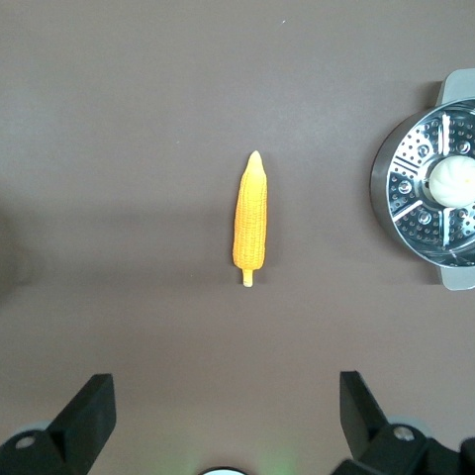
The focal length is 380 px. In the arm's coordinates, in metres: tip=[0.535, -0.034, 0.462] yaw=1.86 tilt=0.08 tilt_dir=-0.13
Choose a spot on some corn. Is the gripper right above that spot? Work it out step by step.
Corn: pixel (251, 234)
Going straight down, the gripper lands at: (252, 226)
Gap right in the image ≈ -0.002 m
Gap up in the image ≈ -0.012 m
Image right, in the arm's axes = (cos(yaw), sin(yaw)) = (cos(1.86), sin(1.86)) = (-0.285, 0.958)
Image up, in the arm's axes = (-sin(yaw), cos(yaw)) = (-0.958, -0.285)
Move = gap right * image right + gap up * image up = -0.002 * (-0.285, 0.958) + (-0.012) * (-0.958, -0.285) = (0.012, 0.002) m
Target = tip + move = (0.535, -0.034) + (0.012, 0.002) = (0.547, -0.032) m
Distance to move = sqrt(0.012^2 + 0.002^2) = 0.012 m
Lined up (within 0.02 m)? 0.012 < 0.02, so yes
